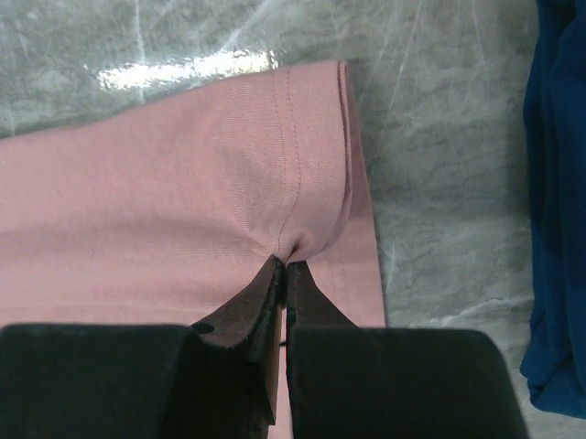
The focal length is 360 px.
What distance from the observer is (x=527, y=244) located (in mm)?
173

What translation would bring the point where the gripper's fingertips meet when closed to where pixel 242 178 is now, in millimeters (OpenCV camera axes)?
(-21, -36, 15)

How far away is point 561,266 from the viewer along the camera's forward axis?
14.9 centimetres

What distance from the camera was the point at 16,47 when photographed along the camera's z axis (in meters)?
0.178

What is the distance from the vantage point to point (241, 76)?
155mm

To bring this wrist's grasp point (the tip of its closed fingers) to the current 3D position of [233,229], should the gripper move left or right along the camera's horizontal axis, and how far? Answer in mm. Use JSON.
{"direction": "left", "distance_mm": 27}

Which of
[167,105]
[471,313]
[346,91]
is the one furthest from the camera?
[471,313]

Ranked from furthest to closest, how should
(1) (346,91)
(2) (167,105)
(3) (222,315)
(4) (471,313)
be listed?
(4) (471,313), (2) (167,105), (1) (346,91), (3) (222,315)

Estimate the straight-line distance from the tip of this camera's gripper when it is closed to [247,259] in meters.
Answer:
0.041

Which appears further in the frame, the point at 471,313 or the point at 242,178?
the point at 471,313

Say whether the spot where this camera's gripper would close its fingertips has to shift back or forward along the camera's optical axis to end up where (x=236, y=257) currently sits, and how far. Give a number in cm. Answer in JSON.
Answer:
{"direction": "forward", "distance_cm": 3.6}

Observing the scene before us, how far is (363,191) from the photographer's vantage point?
170 mm

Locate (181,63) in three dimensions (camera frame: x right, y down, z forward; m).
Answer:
(-0.056, -0.072, 0.167)

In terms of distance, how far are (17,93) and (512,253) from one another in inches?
10.52

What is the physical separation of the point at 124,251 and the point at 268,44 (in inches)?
5.20

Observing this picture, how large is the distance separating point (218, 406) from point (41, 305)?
0.239 metres

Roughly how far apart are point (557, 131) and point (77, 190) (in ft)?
0.730

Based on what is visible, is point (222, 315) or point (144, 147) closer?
point (222, 315)

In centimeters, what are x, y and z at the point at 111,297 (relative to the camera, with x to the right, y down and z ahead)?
(-11.3, 4.8, 21.4)

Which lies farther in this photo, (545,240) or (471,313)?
(471,313)

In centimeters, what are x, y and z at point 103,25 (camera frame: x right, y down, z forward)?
(-9.2, -9.0, 16.7)

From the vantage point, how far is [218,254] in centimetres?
18.7

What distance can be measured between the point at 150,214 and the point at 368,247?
0.373 feet

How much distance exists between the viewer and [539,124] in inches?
5.64

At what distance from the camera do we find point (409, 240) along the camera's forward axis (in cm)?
18.3

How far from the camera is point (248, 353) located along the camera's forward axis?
4.9 centimetres

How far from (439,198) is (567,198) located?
0.051 metres
